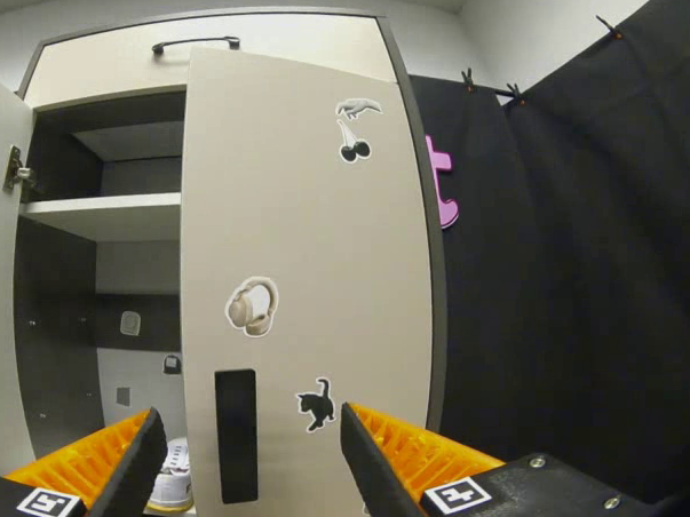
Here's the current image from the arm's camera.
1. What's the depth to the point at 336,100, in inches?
About 14.4 inches.
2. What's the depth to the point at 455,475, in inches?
About 3.5 inches.
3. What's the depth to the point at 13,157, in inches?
About 11.1 inches.
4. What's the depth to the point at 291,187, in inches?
About 12.9 inches.
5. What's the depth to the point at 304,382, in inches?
About 12.6 inches.
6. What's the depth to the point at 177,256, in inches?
About 25.0 inches.
